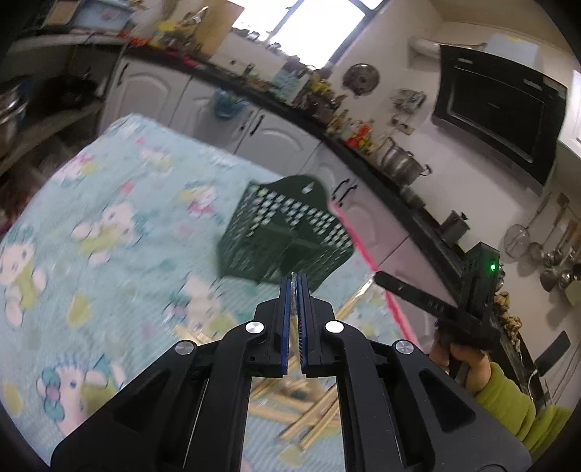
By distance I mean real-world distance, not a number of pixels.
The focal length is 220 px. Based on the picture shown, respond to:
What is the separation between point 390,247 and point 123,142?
830 mm

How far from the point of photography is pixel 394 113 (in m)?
1.50

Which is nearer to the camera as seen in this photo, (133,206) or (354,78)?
(133,206)

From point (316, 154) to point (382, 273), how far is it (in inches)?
43.78

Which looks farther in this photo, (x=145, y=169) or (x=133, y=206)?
(x=145, y=169)

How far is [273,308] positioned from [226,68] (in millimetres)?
1701

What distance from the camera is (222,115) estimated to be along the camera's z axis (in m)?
0.92

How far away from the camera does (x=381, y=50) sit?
1.31 meters

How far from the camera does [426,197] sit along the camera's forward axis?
117.0 cm

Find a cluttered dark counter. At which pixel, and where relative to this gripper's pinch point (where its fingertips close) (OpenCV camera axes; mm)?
[326, 120], offset (279, -875, 1400)

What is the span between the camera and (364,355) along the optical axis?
62 millimetres

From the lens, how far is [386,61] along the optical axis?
1.38m

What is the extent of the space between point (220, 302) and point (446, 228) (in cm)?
103.6

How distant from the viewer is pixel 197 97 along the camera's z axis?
0.90 metres

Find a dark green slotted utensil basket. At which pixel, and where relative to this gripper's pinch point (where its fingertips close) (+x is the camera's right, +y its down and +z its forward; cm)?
(286,236), offset (-0.4, -2.9, 14.3)

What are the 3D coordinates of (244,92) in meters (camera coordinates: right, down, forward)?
(-0.229, -0.695, 0.947)

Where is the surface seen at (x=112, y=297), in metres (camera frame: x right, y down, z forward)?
(-0.189, 0.070, 0.175)

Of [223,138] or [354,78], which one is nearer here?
[223,138]

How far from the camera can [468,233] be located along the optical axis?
89.6cm
